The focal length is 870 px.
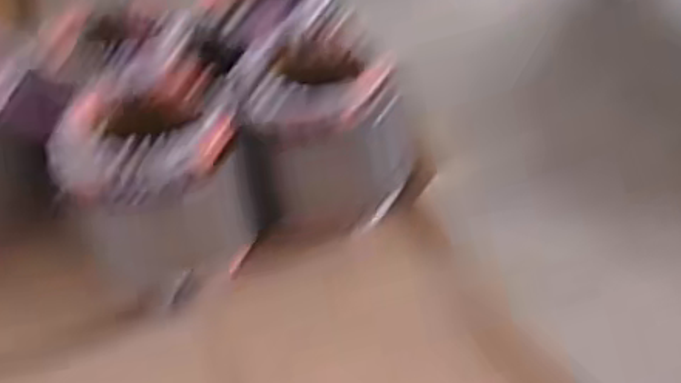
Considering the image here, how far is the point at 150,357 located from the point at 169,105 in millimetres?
246

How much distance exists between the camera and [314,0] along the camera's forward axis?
0.930 m

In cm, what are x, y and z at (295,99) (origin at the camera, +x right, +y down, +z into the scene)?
(-3.8, -8.0, 76.8)

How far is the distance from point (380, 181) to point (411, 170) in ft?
0.157

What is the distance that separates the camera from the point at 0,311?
87.9 cm

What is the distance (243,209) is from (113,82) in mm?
168

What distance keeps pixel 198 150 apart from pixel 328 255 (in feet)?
0.536

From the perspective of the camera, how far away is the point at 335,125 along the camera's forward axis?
2.535 feet

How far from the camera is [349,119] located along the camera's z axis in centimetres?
77.2

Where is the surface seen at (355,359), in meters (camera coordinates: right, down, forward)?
(0.013, 0.142, 0.732)

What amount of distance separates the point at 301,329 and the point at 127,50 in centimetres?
31.8

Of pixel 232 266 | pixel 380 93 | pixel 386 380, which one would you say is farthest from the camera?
pixel 232 266

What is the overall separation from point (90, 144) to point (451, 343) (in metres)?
0.355

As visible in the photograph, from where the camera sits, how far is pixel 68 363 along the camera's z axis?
2.795 feet

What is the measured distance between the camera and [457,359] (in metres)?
0.726

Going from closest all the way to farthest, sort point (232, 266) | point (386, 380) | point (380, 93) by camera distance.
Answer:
1. point (386, 380)
2. point (380, 93)
3. point (232, 266)

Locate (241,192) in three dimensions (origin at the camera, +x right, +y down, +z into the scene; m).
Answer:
(-0.092, 0.001, 0.829)

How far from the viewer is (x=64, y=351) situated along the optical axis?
86.0 cm

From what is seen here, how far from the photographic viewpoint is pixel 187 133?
76.8 cm

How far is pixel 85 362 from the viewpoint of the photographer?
33.61 inches

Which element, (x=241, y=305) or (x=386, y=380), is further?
(x=241, y=305)

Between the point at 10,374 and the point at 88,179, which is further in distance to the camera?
the point at 10,374

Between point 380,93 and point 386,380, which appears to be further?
point 380,93
